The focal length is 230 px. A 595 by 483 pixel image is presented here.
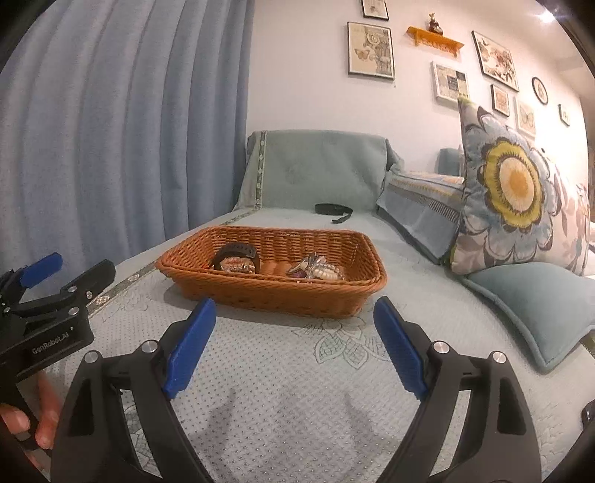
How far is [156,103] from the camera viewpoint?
0.530 m

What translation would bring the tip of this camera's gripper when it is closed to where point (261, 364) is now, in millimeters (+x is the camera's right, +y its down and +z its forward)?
(-35, 80, 63)

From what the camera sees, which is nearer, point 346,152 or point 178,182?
point 178,182

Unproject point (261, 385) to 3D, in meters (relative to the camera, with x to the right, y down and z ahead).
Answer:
(-0.030, 0.125, 0.168)

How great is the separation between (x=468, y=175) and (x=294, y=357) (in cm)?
45.3

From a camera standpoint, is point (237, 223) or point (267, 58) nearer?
point (237, 223)

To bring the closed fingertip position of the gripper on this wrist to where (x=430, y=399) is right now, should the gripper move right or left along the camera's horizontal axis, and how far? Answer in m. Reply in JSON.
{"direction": "right", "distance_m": 0.036}

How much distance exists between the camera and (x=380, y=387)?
0.161 m

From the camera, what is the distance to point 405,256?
0.501 meters

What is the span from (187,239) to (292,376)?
0.271 m

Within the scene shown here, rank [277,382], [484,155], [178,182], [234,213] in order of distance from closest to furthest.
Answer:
[277,382] → [484,155] → [178,182] → [234,213]

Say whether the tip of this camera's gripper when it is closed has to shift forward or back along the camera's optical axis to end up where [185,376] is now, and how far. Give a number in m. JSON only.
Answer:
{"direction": "back", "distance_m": 0.064}

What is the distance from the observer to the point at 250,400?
0.151 m

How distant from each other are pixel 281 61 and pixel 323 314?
5.120 ft

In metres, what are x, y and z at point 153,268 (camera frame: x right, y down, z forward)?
(-0.284, 0.054, 0.387)

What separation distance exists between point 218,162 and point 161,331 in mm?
1006

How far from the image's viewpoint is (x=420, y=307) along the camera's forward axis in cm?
28.8

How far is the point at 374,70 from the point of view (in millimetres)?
1093

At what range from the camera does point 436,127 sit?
1162 mm

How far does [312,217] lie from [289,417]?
833mm

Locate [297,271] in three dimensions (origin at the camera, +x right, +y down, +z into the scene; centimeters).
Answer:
(0.1, 4.3, 32.8)

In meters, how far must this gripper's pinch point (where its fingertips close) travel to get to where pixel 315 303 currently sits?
0.127

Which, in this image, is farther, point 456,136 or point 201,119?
point 456,136

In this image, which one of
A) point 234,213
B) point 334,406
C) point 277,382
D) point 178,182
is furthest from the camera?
point 234,213

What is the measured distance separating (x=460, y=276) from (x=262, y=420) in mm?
439

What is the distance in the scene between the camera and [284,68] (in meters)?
1.179

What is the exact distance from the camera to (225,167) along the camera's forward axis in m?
1.150
